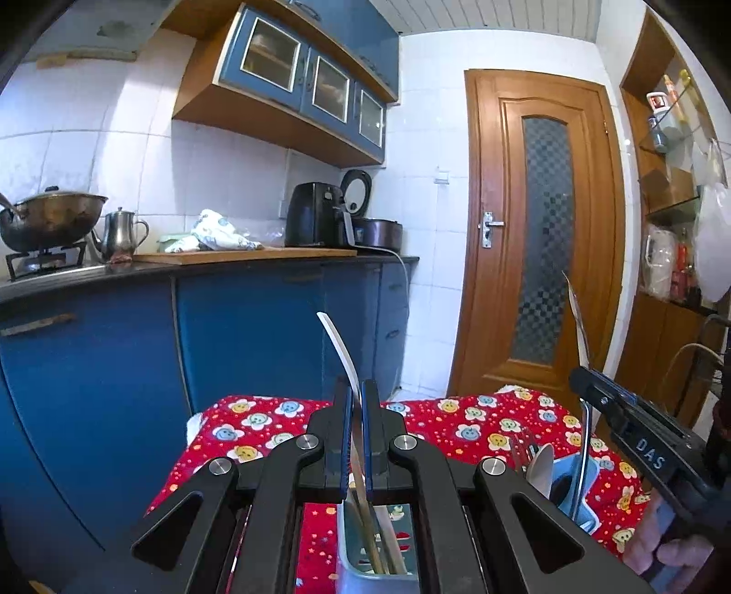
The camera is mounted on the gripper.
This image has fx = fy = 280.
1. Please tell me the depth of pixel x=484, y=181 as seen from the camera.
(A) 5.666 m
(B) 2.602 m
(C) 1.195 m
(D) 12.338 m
(C) 1.195 m
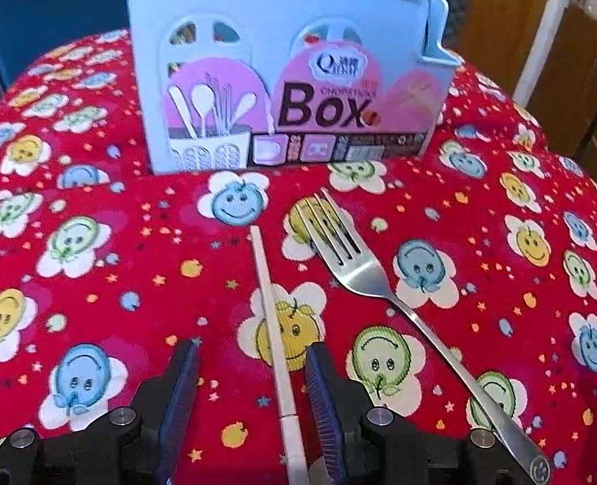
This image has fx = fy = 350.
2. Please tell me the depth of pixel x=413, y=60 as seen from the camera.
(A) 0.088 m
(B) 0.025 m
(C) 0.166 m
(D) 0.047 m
(C) 0.166 m
